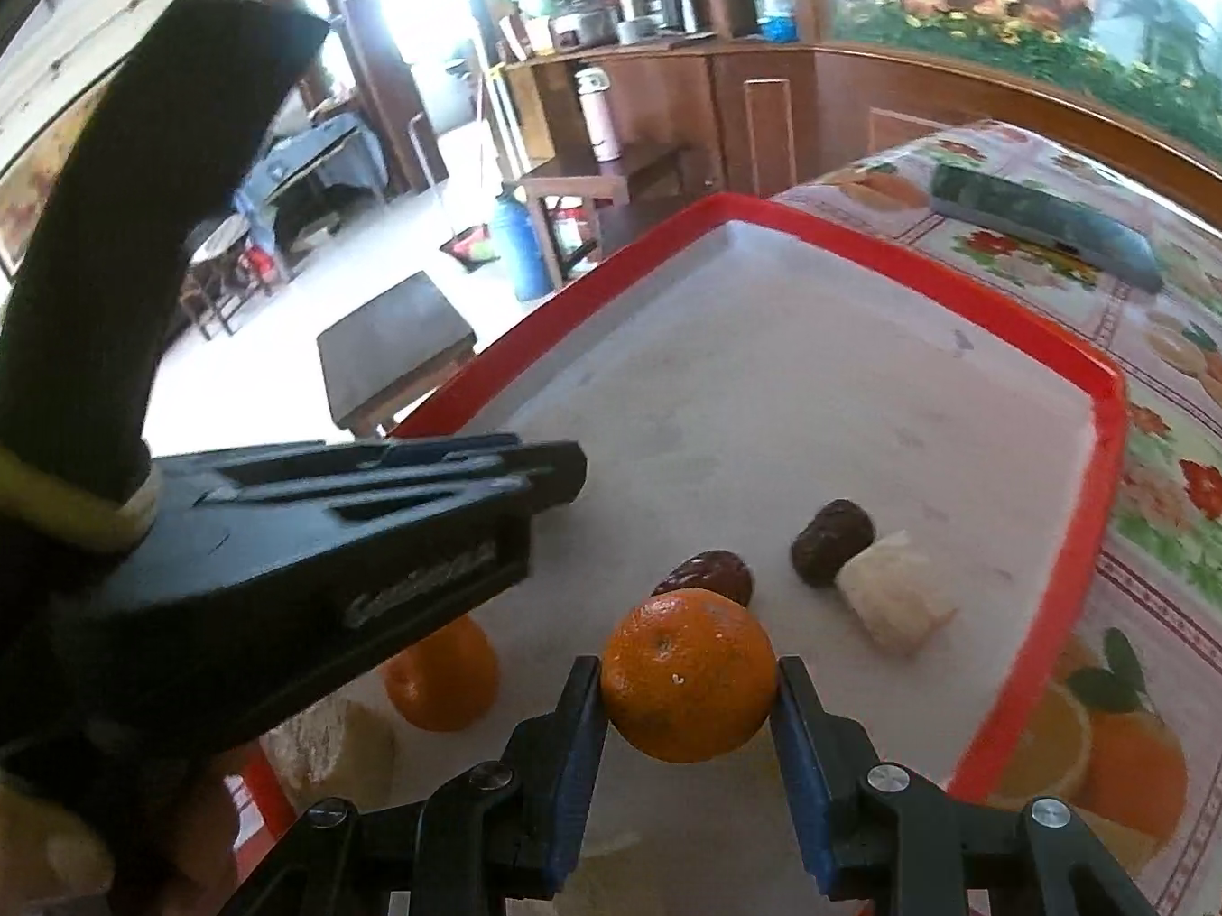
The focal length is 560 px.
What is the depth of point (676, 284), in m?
0.237
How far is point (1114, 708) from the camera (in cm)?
12.3
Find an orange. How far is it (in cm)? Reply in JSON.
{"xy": [687, 667], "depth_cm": 10.1}
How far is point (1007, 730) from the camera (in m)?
0.105
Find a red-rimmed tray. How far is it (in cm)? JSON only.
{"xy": [753, 365], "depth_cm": 20.6}
